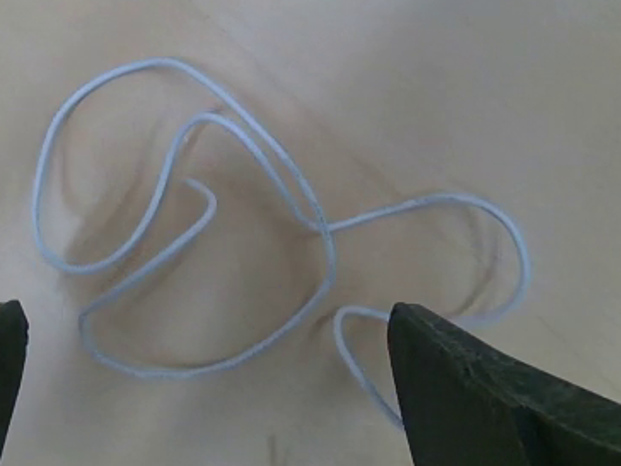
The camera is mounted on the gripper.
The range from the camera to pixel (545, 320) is 172 mm.
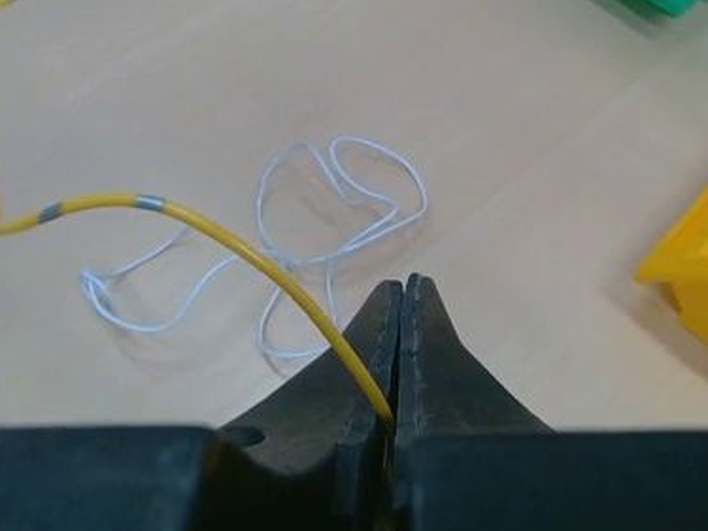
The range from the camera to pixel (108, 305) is 341 mm.
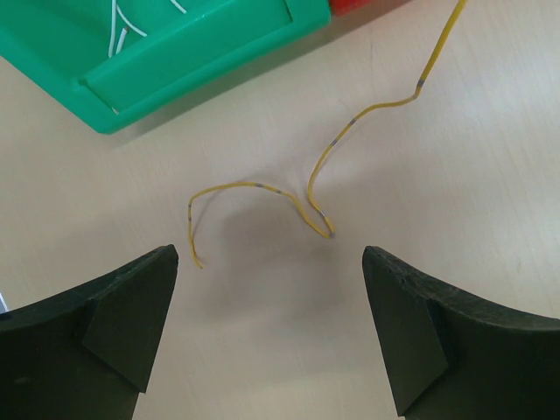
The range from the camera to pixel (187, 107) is 185 mm.
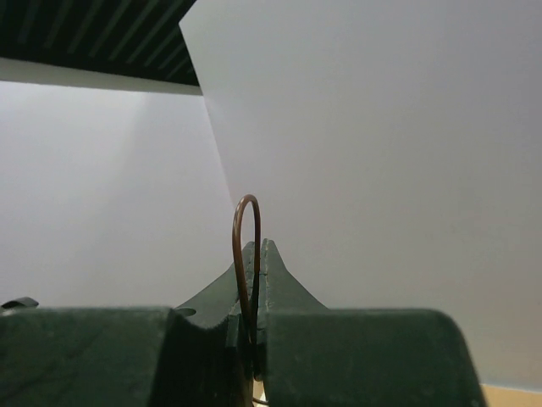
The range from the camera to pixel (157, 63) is 1729 mm.
